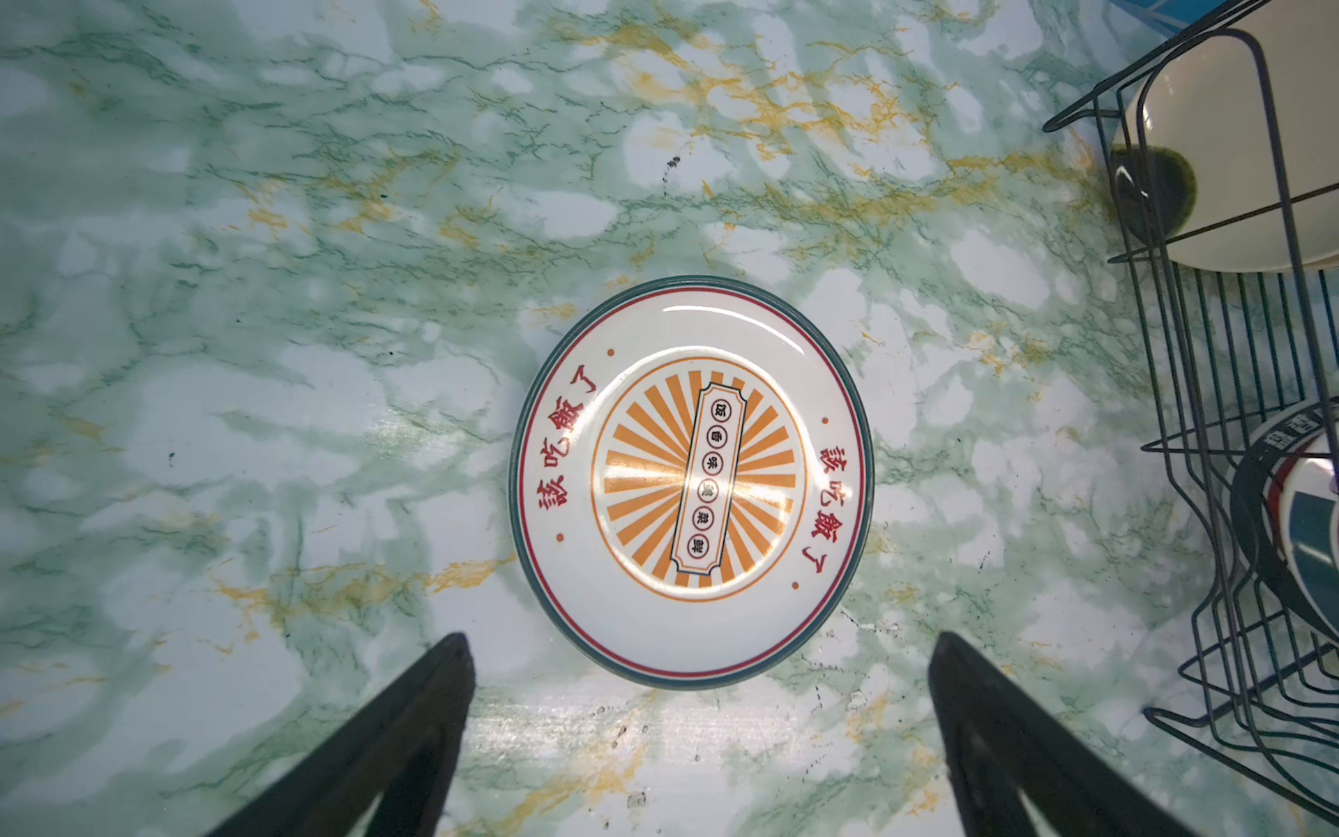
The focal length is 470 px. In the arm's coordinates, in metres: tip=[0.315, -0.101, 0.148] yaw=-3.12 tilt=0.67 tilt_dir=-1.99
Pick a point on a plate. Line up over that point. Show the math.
Plate: pixel (694, 466)
Where the gripper would land: (600, 546)
Offset right in the picture ≈ 0.046 m
Offset up in the picture ≈ 0.035 m
Picture right, in the arm's axes = (cos(yaw), sin(yaw)) = (cos(-3.12), sin(-3.12)) = (-1.000, -0.022)
Picture up, in the arm's axes = (-sin(yaw), cos(yaw)) = (0.022, -1.000)
Move = offset right × picture right + offset up × picture up = 0.046 × (-1.000, -0.022) + 0.035 × (0.022, -1.000) = (-0.045, -0.036) m
New position = tip + move = (0.315, -0.101) + (-0.045, -0.036) = (0.270, -0.137) m
Distance to move = √((-0.045)² + (-0.036)²) = 0.058 m
Lined up already (within 0.02 m)? 0.058 ≥ 0.02, so no
